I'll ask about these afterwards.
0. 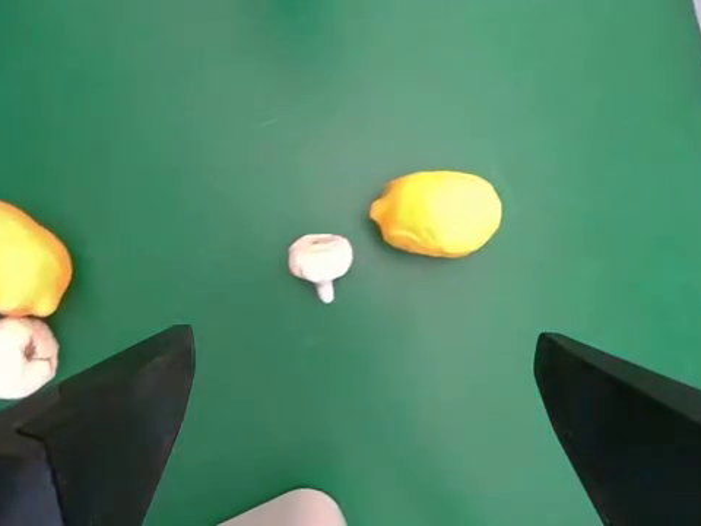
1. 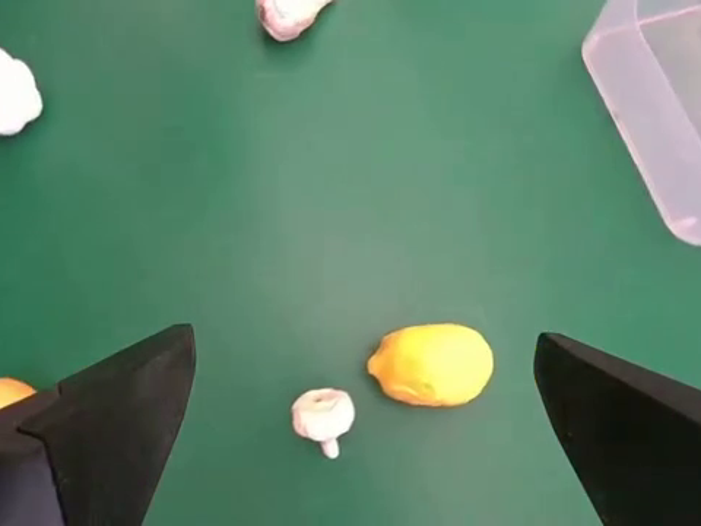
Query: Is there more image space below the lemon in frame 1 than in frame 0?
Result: no
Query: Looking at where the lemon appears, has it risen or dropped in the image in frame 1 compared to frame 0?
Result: dropped
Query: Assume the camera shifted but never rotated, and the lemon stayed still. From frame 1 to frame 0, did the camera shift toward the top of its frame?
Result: no
